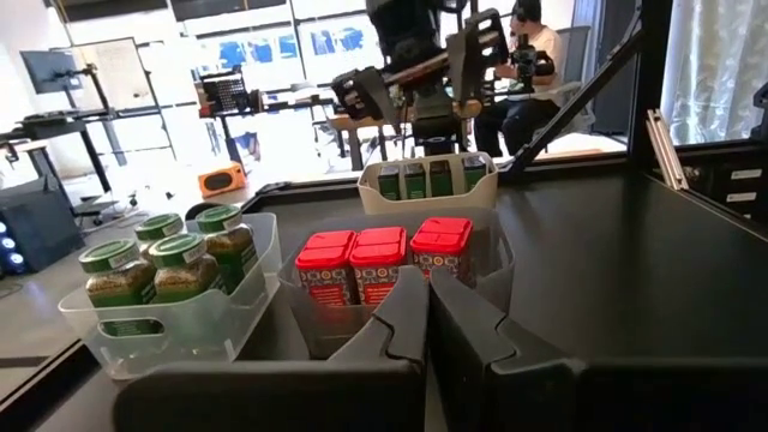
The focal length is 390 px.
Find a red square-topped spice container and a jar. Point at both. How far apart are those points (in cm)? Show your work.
Red square-topped spice container: pixel (327, 275), depth ~ 34.7 cm
Jar: pixel (220, 221), depth ~ 40.2 cm
Difference across the image ~ 12.9 cm
Depth difference = 40.2 - 34.7 = 5.5 cm
Total distance = sqrt(difference across the image**2 + depth difference**2) = sqrt(12.9**2 + 5.5**2) = 14.0 cm
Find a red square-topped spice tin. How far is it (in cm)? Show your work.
Position in the image: (441, 239)
Opposite edges: (412, 249), (468, 250)
Span in the image = sqrt((468 - 412)**2 + (250 - 249)**2) = 56 px
Physical span ~ 4.8 cm
Depth = focal length * physical span / span in the image = 390 * 4.8 / 56 = 33.4 cm
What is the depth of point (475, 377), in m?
0.063
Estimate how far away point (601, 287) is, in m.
0.431
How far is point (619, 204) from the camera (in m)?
0.623
